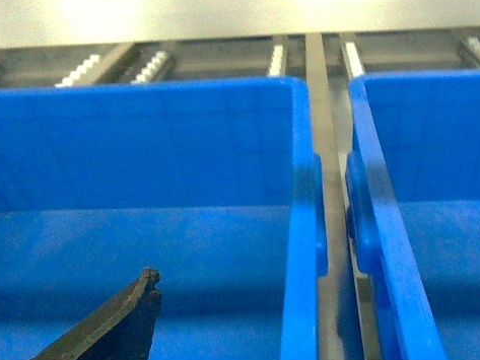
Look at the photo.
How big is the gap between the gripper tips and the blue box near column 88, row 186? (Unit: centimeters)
44.5
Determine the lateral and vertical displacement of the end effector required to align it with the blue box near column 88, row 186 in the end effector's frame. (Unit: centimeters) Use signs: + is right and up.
-24.6, -15.7
